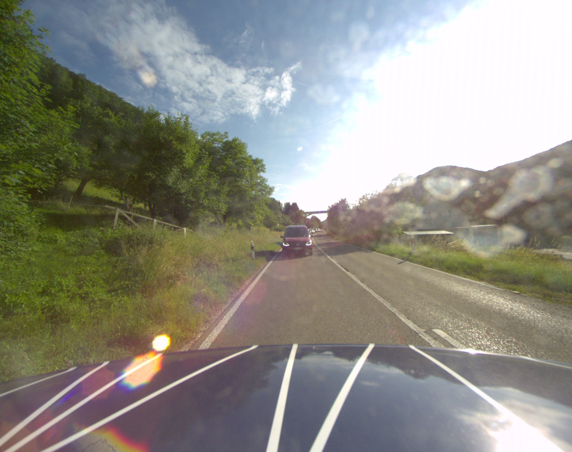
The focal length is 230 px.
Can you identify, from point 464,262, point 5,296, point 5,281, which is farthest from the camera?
point 464,262

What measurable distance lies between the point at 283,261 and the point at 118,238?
706 cm

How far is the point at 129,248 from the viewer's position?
27.6 feet

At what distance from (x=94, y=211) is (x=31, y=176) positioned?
48.1 ft

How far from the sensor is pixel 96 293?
18.4 feet

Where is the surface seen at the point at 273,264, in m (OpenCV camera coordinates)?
(-0.55, 1.84, 10.74)

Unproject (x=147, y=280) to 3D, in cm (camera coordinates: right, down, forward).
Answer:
(-385, 152, 651)

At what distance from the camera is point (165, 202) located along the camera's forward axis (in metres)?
14.5

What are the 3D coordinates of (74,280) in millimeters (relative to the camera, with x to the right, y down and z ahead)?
(-5350, 1392, 5968)

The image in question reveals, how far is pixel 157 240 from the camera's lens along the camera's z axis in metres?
8.91

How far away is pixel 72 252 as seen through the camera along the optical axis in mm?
7574

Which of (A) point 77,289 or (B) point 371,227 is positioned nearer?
(A) point 77,289

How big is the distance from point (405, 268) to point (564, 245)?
27.9 metres

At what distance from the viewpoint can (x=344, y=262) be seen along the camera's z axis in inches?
406

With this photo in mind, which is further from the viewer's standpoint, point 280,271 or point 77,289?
point 280,271

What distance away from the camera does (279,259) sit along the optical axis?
12.6 meters

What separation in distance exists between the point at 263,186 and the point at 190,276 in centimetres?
2189

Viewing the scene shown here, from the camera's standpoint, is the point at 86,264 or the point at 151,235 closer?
the point at 86,264

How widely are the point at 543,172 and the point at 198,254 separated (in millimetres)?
46329

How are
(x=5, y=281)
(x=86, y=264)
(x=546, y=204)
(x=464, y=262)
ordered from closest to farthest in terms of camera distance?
(x=5, y=281), (x=86, y=264), (x=464, y=262), (x=546, y=204)

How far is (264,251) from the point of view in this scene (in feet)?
48.9

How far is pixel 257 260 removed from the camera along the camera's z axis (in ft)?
38.1

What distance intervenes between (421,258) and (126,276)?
1073 centimetres
